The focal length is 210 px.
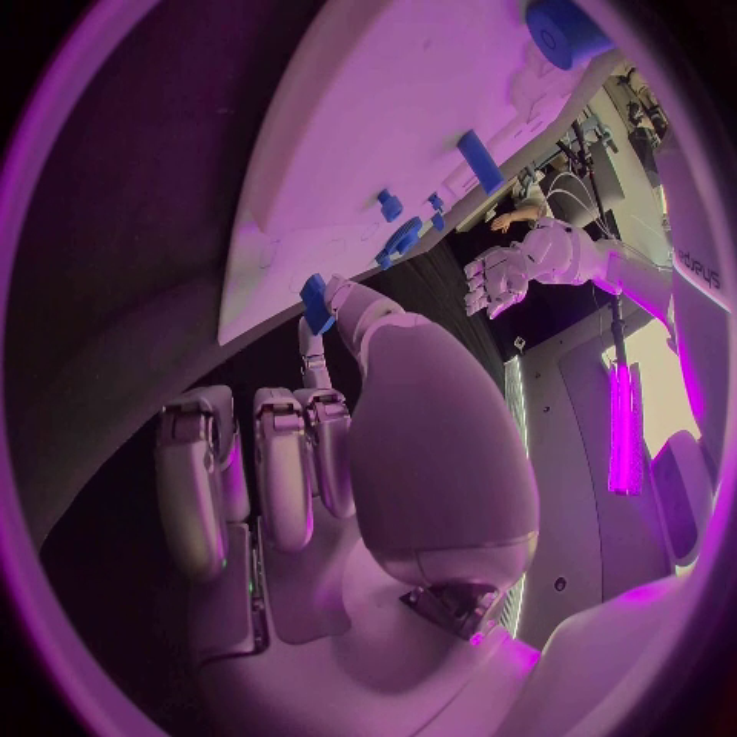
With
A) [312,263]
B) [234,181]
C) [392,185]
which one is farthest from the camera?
[312,263]

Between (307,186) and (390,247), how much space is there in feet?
0.705

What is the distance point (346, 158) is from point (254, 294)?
105 mm

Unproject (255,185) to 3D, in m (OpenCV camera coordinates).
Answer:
(-0.041, -0.056, 0.061)

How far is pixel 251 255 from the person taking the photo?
9.9 centimetres

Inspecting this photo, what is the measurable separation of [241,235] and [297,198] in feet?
0.110

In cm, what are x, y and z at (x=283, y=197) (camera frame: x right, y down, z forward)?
(-3.0, -5.1, 6.4)

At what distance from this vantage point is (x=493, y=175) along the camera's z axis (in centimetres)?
9.6

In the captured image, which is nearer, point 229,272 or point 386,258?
point 229,272

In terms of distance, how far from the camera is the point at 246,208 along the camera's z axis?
0.069 m

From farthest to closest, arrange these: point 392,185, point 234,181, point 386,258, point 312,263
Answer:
point 386,258 > point 312,263 > point 392,185 > point 234,181

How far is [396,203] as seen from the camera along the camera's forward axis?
4.32 inches

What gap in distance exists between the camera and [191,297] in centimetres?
8.8

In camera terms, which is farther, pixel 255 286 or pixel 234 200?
pixel 255 286

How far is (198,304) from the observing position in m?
0.099

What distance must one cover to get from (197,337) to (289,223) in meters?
0.105

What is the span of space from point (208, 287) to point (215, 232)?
0.114 ft

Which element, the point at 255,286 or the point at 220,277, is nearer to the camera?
the point at 220,277

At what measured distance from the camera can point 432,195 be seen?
0.677 ft

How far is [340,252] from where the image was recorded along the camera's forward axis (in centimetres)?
18.9

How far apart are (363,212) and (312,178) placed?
6.4cm

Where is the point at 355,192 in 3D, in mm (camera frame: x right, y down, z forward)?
(-4, -73, 94)

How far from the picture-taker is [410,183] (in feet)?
0.424
